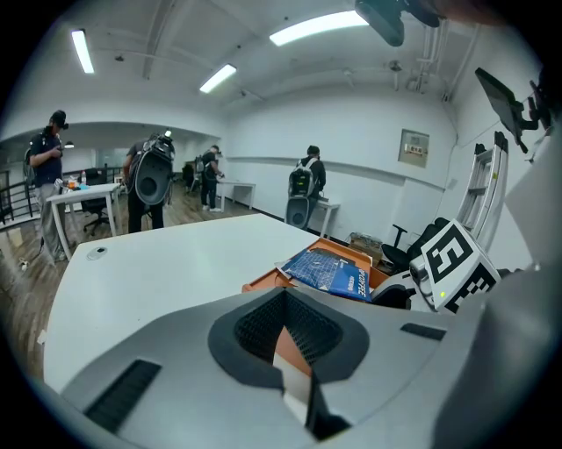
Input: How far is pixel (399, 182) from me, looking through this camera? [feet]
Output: approximately 5.5 feet
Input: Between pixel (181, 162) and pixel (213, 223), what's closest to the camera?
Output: pixel (213, 223)
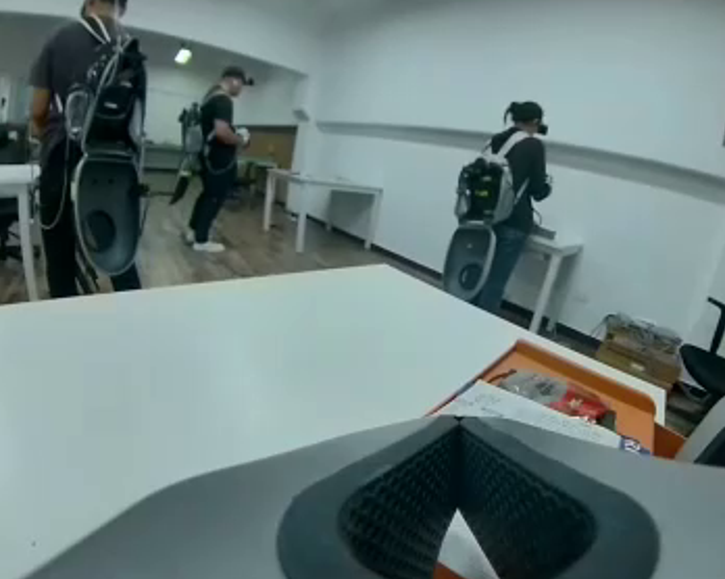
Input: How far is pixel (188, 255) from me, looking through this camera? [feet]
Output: approximately 8.9 feet
